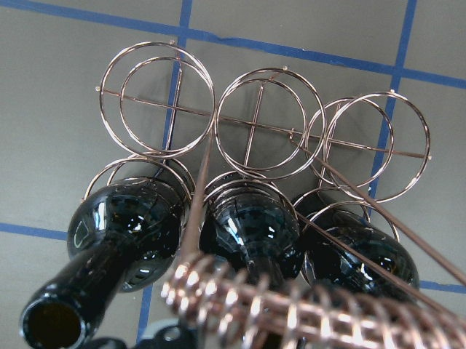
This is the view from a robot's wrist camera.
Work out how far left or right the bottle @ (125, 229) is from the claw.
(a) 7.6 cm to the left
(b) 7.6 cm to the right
a
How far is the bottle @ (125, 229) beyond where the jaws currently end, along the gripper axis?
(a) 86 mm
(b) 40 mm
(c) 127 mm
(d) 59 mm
b
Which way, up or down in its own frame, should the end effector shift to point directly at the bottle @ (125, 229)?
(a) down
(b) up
b
